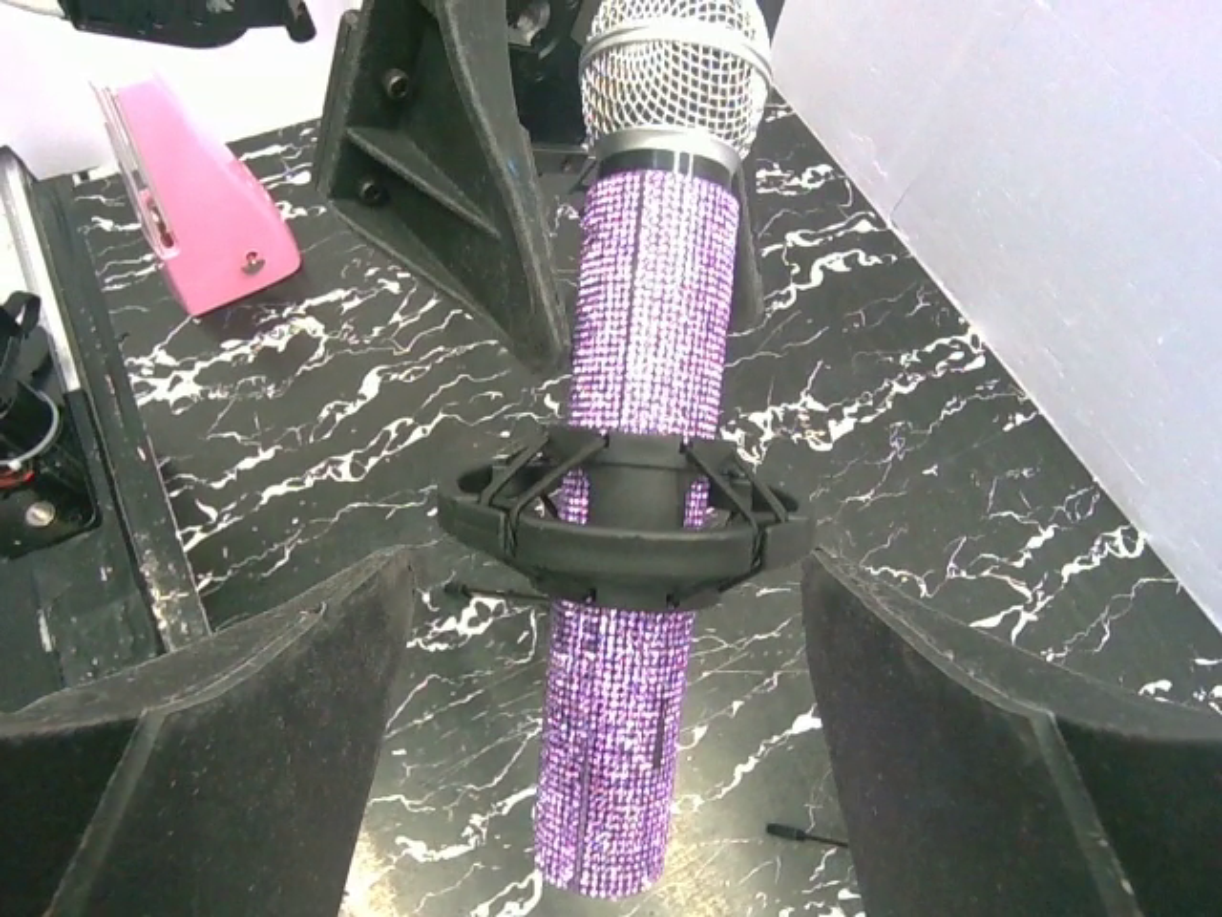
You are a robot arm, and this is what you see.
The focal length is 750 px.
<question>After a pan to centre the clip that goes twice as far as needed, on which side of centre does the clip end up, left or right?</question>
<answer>right</answer>
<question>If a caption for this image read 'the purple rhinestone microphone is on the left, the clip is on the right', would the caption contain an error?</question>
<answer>yes</answer>
